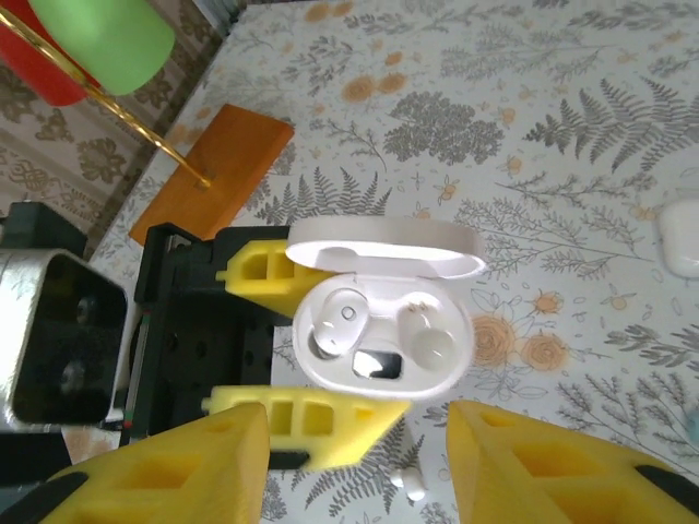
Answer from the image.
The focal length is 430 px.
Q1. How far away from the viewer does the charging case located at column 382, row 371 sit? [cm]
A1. Looks like 13.6 centimetres.

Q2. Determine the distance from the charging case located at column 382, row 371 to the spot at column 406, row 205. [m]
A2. About 0.293 metres, straight-line.

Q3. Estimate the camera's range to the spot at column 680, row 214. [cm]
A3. Approximately 30.0 centimetres.

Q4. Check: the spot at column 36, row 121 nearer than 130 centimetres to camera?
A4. yes

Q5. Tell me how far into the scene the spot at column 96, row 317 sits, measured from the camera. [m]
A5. It's roughly 0.118 metres from the lens.

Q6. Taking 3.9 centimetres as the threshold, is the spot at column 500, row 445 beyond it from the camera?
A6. yes

